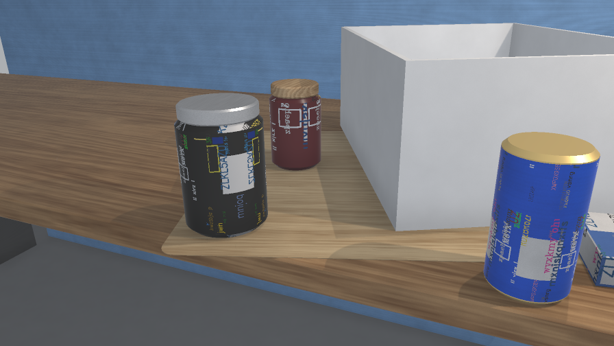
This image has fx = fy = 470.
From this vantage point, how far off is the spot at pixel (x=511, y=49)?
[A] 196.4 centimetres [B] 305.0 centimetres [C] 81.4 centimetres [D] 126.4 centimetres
C
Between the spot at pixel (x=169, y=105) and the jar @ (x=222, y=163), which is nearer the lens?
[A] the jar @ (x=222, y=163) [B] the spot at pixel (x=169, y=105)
A
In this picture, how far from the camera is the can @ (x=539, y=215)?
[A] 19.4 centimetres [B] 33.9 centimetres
B
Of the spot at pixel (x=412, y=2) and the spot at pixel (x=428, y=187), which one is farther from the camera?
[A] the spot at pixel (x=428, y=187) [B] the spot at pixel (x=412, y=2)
B
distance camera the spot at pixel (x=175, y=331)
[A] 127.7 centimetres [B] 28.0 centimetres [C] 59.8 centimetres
A
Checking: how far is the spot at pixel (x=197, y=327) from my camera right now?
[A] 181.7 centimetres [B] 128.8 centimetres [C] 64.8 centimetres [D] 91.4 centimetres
B
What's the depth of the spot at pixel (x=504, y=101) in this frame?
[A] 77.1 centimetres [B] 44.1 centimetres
B
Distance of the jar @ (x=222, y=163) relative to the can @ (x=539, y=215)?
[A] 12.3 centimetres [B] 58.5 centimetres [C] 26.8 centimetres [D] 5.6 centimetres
C
